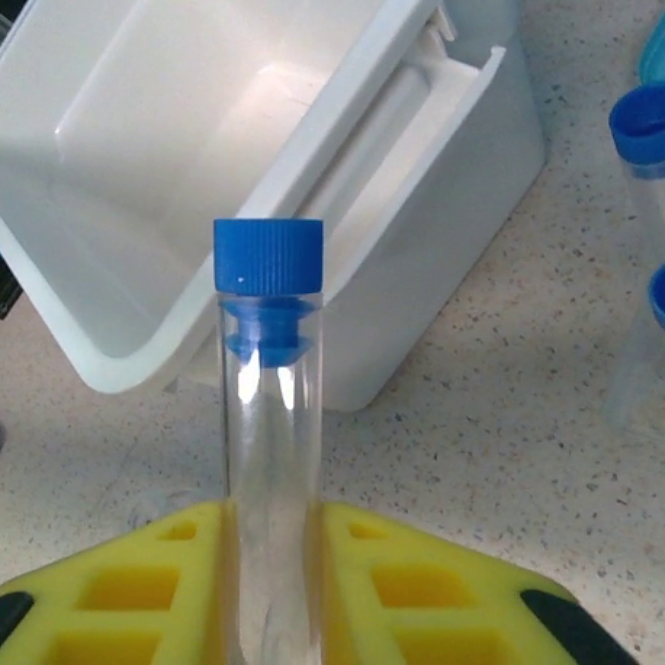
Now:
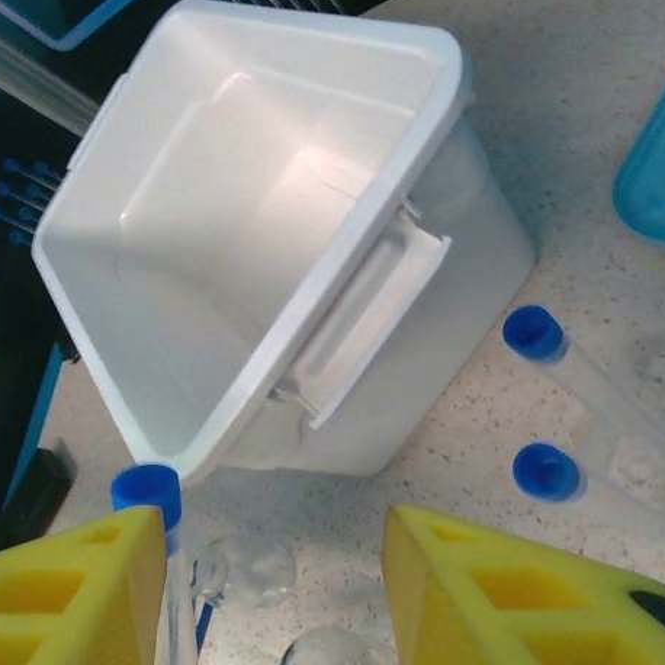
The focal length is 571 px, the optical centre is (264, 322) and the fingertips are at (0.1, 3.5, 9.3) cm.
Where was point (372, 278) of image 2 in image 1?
[393, 115]
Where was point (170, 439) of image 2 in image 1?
[125, 342]
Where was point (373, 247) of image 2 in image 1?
[394, 76]
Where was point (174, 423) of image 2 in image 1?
[128, 332]
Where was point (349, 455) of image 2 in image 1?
[342, 375]
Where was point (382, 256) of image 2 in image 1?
[405, 89]
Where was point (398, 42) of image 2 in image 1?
out of view
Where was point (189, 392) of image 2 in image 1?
[142, 310]
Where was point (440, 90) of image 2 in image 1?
out of view
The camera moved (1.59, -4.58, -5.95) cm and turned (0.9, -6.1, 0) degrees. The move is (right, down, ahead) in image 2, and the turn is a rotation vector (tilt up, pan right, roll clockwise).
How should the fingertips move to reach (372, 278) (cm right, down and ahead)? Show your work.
Same point in image 1: (393, 115)
Lens distortion: small
Corrected for the turn = (393, 115) rotated by (-0.9, 6.1, 0) degrees = (458, 119)
Parallax in y = 119 - 278 = -159 px
Pixels from centre = 119 - 322 = -203 px
Depth = (focal length × move down - pixels from centre × move ahead) / parallax = (571 × (-4.58) - (-203) × (-5.95)) / (-159) = (-2615.18 - 1207.85) / (-159) = -3823.03 / (-159) = 24.0 cm
Right of the camera = (x - centre x) × depth / focal length = (372 - 264) × 24.0 / 571 = 4.5 cm
Down from the camera = (y - centre y) × depth / focal length = (278 - 322) × 24.0 / 571 = -1.8 cm
From the fingertips = (right, down, depth) - fingertips = (4.5, -1.8, 24.0) - (0.1, 3.5, 9.3) = (4.4, -5.3, 14.7) cm
Is that point where the fingertips would close? no
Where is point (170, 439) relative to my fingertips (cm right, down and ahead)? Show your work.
Same point in image 1: (125, 342)
Lens distortion: small
Corrected for the turn = (125, 342) rotated by (-0.9, 6.1, 0) degrees = (188, 351)
Parallax in y = 351 - 439 = -88 px
Pixels from centre = 351 - 322 = 29 px
Depth = (focal length × move down - pixels from centre × move ahead) / parallax = (571 × (-4.58) - 29 × (-5.95)) / (-88) = (-2615.18 - (-172.55)) / (-88) = -2442.63 / (-88) = 27.8 cm
Right of the camera = (x - centre x) × depth / focal length = (170 - 264) × 27.8 / 571 = -4.6 cm
Down from the camera = (y - centre y) × depth / focal length = (439 - 322) × 27.8 / 571 = 5.7 cm
From the fingertips = (right, down, depth) - fingertips = (-4.6, 5.7, 27.8) - (0.1, 3.5, 9.3) = (-4.7, 2.2, 18.5) cm
Is that point where the fingertips would close? no
